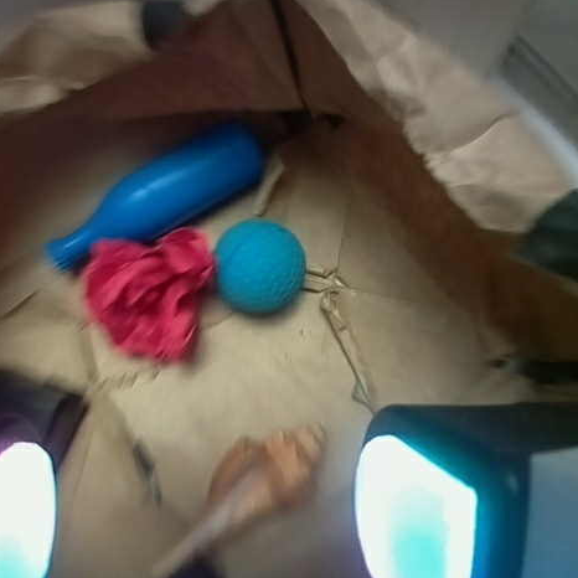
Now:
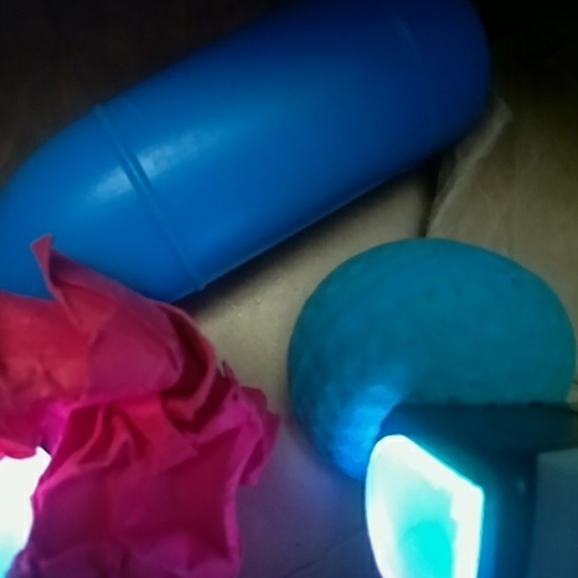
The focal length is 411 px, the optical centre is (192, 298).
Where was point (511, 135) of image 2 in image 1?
[295, 178]
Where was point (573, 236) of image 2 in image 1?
[311, 216]
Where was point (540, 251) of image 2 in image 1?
[296, 221]
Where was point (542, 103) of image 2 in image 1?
[313, 165]
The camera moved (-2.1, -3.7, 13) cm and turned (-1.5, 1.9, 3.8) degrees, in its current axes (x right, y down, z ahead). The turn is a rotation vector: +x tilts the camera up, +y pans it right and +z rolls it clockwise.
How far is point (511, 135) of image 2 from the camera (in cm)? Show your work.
In image 1: (295, 178)
Lens distortion: too large to triangulate
Depth by eye ≈ 7.3 cm
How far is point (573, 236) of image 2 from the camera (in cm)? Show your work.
In image 1: (311, 216)
Lens distortion: too large to triangulate
Depth by eye ≈ 6.7 cm
